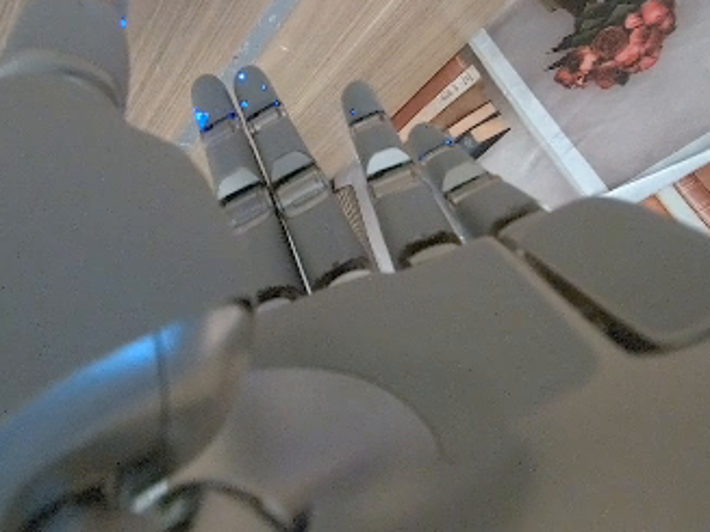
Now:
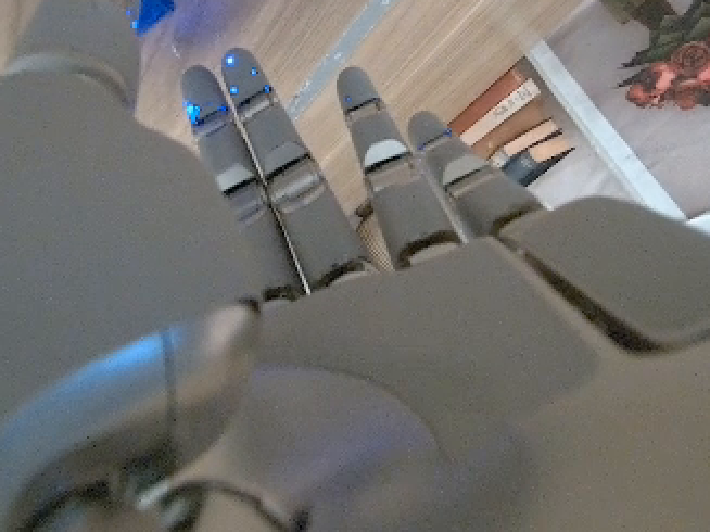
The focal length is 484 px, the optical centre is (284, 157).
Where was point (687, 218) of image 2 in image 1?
[608, 189]
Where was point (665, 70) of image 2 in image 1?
[588, 53]
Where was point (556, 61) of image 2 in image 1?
[495, 47]
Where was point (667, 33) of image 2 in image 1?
[589, 19]
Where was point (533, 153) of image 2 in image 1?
[474, 133]
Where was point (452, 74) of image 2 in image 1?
[395, 54]
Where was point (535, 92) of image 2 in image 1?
[476, 77]
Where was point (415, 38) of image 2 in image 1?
[349, 9]
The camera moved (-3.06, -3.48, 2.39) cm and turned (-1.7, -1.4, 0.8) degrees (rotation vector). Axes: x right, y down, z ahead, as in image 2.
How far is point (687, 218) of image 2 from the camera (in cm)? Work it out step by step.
In image 1: (608, 189)
Lens distortion: small
Without the rotation = (608, 189) rotated by (1.7, 1.4, -0.8) degrees = (625, 170)
Disparity in x = 625 - 687 = -62 px
Pixels from centre = 625 - 284 = 341 px
Depth = (focal length · move right - pixels from centre · move ahead) / disparity = (484 · (-3.06) - 341 · 2.39) / (-62) = (-1481.04 - 814.99) / (-62) = -2296.03 / (-62) = 37.0 cm
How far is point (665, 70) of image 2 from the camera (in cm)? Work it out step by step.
In image 1: (588, 53)
Lens distortion: small, but non-square pixels can throw off triangulation
Depth ≈ 37.7 cm
